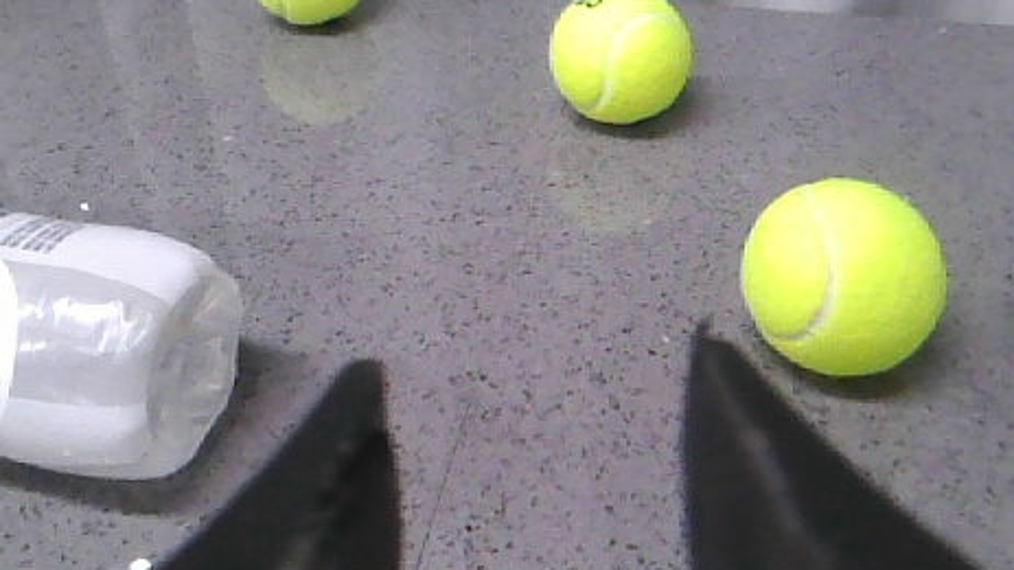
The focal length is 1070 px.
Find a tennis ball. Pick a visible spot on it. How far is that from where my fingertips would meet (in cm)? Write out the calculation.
Where the fingertips would meet: at (540, 426), depth ~ 11.7 cm
Tennis ball: at (844, 279), depth ~ 34.2 cm
Forward = object depth - fingertip depth = 34.2 - 11.7 = 22.5 cm
Right of the fingertips ~ 9.8 cm
Down from the fingertips ~ 1.4 cm
Total distance = sqrt(forward**2 + right**2 + down**2) = sqrt(22.5**2 + 9.8**2 + 1.4**2) = 24.6 cm
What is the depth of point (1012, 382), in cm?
37.1
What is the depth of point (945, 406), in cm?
36.1
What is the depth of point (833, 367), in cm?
35.5
